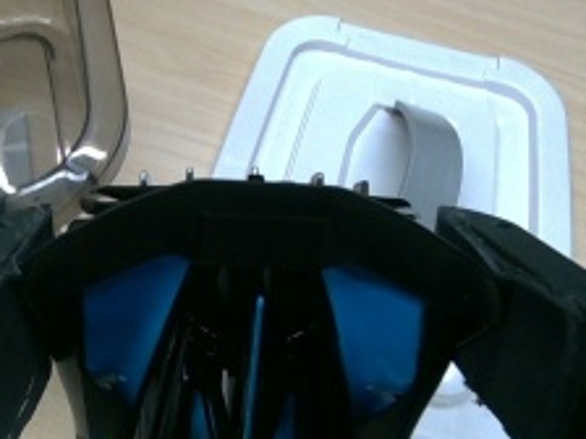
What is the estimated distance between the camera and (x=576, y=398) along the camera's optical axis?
0.238ft

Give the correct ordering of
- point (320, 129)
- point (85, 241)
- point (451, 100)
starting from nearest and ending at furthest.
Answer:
point (85, 241) → point (320, 129) → point (451, 100)

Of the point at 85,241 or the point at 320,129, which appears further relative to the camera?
the point at 320,129

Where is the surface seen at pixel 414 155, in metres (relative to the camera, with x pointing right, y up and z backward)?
(0.052, 0.028, -0.260)

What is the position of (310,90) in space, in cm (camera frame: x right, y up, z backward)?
(0.9, 7.3, -32.6)

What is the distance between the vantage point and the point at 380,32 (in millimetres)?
360

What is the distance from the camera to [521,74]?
0.344 meters

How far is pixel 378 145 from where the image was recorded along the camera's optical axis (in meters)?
0.314

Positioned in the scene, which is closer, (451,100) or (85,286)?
(85,286)

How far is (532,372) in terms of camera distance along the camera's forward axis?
77 millimetres

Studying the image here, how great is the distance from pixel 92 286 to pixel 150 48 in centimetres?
28.1

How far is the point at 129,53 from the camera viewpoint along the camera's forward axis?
1.062 feet

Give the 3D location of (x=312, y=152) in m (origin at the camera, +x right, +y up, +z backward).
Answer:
(0.009, 0.035, -0.305)

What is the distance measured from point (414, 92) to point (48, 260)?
0.957 feet

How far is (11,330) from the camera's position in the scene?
0.233ft

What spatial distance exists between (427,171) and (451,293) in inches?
7.18

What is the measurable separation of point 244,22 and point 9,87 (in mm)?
147

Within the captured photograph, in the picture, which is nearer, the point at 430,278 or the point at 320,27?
the point at 430,278

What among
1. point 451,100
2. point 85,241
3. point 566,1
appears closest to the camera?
point 85,241

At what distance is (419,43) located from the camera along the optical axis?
1.151 ft

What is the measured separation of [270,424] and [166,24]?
0.300m

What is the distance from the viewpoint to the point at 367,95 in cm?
33.0
